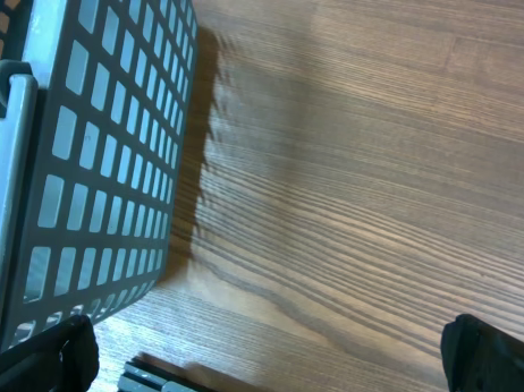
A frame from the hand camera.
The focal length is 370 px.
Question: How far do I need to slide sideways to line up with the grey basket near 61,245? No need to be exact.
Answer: left 5 in

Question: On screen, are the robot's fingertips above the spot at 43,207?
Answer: no

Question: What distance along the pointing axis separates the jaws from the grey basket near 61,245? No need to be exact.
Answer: ~4 in

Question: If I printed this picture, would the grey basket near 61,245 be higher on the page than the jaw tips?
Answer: yes

